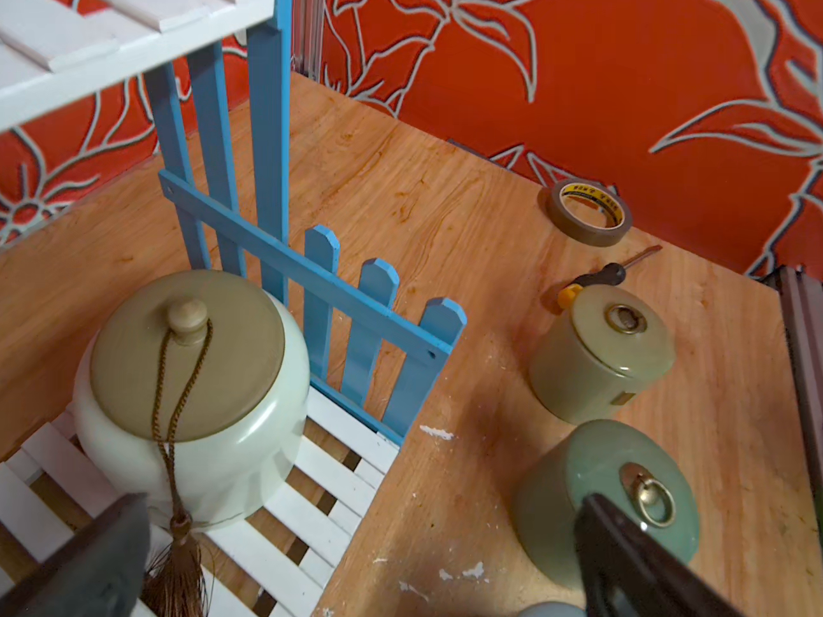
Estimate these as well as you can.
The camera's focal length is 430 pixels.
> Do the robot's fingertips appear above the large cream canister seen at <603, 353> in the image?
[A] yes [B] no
B
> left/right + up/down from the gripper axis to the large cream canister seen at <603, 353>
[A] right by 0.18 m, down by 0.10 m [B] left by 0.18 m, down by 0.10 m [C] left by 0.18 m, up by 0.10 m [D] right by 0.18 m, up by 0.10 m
A
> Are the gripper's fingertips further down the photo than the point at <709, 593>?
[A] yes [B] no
B
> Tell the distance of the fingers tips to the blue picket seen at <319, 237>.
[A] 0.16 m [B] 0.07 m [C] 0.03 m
A
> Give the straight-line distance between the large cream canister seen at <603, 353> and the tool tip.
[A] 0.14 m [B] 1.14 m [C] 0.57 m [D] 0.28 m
D
